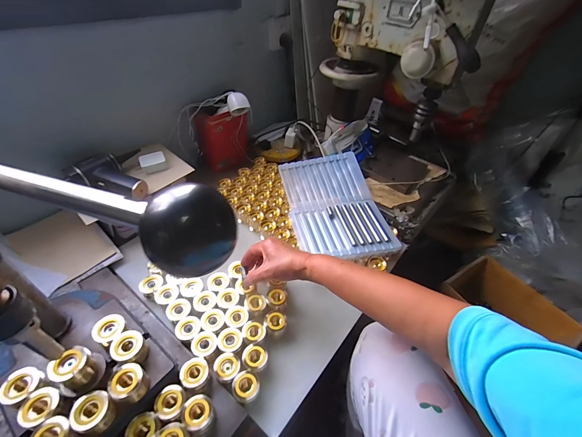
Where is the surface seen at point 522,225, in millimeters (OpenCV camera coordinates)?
(729, 23, 890)

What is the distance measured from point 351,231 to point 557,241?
0.66 meters

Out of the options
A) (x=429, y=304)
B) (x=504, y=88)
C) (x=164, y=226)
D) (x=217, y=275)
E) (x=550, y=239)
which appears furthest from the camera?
(x=504, y=88)

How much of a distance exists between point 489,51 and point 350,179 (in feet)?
2.01

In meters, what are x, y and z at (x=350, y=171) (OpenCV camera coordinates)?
(0.163, -0.128, 0.775)

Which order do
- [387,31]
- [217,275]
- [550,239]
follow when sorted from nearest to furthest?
[217,275], [387,31], [550,239]

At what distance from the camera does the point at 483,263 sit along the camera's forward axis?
951 mm

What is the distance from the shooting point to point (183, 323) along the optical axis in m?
0.49

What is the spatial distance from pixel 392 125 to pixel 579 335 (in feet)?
2.83

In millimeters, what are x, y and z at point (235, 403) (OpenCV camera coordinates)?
(-83, 279, 427)

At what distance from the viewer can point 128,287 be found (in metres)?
0.56

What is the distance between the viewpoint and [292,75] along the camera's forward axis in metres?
0.95

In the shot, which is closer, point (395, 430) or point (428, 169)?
point (395, 430)

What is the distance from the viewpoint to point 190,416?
385 mm

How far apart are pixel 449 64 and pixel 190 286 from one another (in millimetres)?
687

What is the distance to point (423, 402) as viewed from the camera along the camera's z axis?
1.285 ft

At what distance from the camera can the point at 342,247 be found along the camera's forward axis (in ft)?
2.01

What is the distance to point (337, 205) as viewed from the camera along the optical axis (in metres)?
0.71

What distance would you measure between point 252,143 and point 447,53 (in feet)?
1.81

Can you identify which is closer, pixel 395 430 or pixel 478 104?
pixel 395 430

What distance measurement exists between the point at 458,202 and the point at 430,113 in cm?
49.2

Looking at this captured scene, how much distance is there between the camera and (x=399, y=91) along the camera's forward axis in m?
1.15

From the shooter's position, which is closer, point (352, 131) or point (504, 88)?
point (352, 131)
